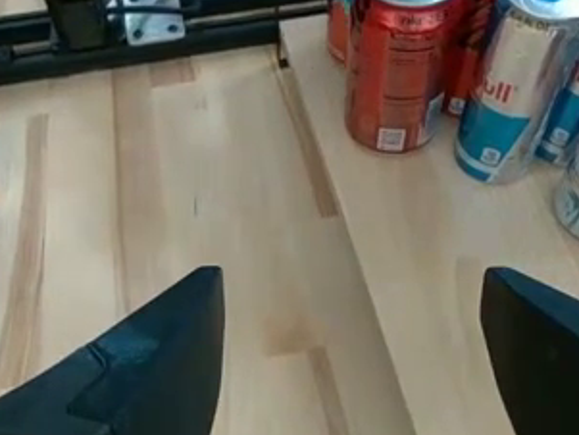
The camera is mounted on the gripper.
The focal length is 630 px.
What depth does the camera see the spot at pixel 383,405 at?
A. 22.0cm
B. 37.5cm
B. 37.5cm
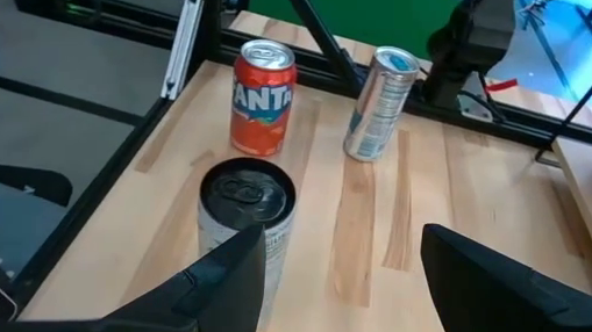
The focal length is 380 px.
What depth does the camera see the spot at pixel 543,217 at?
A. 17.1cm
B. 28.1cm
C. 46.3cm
C. 46.3cm
